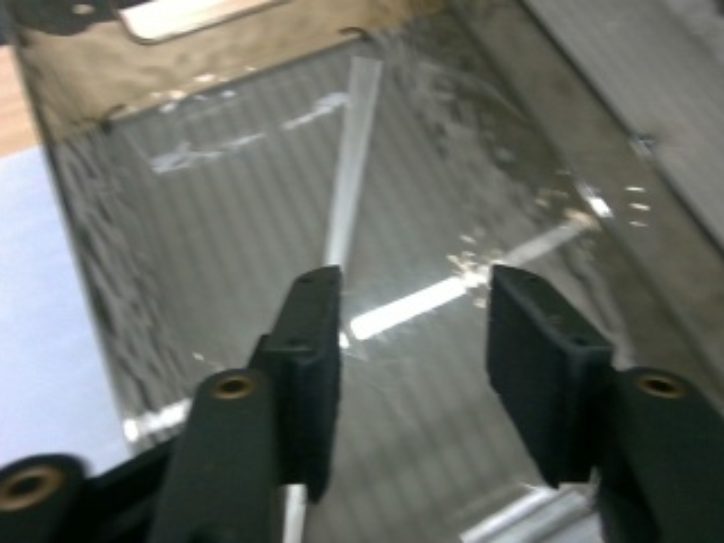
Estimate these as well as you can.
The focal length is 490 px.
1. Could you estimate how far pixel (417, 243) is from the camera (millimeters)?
230 mm
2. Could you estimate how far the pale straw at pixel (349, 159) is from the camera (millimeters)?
246 mm
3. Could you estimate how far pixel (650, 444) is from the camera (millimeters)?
57 mm
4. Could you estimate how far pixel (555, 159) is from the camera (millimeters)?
202 mm
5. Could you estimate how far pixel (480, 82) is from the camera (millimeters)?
219 mm
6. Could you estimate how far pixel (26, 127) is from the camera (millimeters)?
261 mm
